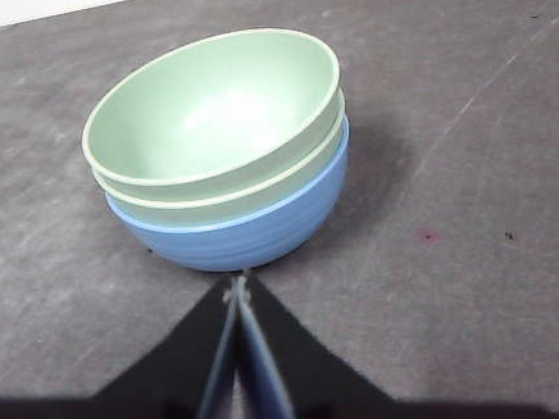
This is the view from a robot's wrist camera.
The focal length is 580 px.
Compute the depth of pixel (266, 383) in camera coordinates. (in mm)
93 mm
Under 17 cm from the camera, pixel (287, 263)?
nope
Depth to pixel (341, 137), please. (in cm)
29 cm
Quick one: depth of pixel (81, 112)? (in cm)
52 cm
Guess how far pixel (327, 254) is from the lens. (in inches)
12 in
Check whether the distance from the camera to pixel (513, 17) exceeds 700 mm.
nope
